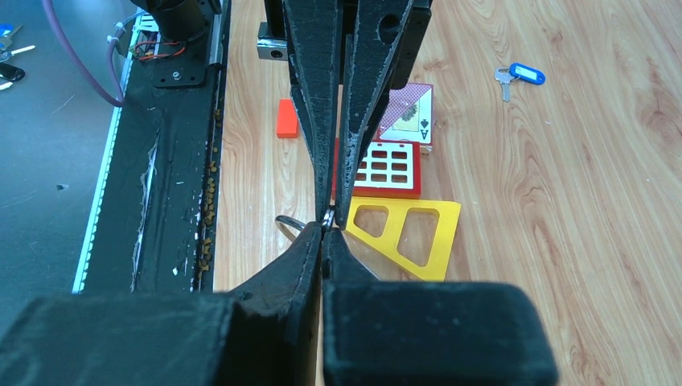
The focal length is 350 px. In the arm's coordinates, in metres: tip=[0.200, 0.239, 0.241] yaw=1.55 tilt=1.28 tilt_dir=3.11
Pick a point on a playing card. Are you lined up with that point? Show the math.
Playing card: pixel (406, 112)
Where the gripper would land if it went straight down: (323, 232)
Offset right in the picture ≈ 0.092 m
Offset up in the picture ≈ 0.208 m
Picture right, in the arm's axes = (cos(yaw), sin(yaw)) = (cos(1.55), sin(1.55)) = (0.021, 1.000)
Picture up, in the arm's axes = (-sin(yaw), cos(yaw)) = (-1.000, 0.021)
Move = offset right × picture right + offset up × picture up = 0.092 × (0.021, 1.000) + 0.208 × (-1.000, 0.021) = (-0.206, 0.096) m
Target = tip + move = (0.200, 0.239) + (-0.206, 0.096) = (-0.006, 0.335) m
Distance to move = √((-0.206)² + 0.096²) = 0.227 m
Lined up (within 0.02 m)? 0.227 ≥ 0.02, so no
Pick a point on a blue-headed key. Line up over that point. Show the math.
Blue-headed key: pixel (519, 75)
Where the gripper would land if it went straight down: (323, 232)
Offset right in the picture ≈ 0.247 m
Offset up in the picture ≈ 0.275 m
Picture right, in the arm's axes = (cos(yaw), sin(yaw)) = (cos(1.55), sin(1.55)) = (0.021, 1.000)
Picture up, in the arm's axes = (-sin(yaw), cos(yaw)) = (-1.000, 0.021)
Move = offset right × picture right + offset up × picture up = 0.247 × (0.021, 1.000) + 0.275 × (-1.000, 0.021) = (-0.270, 0.253) m
Target = tip + move = (0.200, 0.239) + (-0.270, 0.253) = (-0.070, 0.492) m
Distance to move = √((-0.270)² + 0.253²) = 0.370 m
Lined up before the move (within 0.02 m)? 0.370 ≥ 0.02, so no
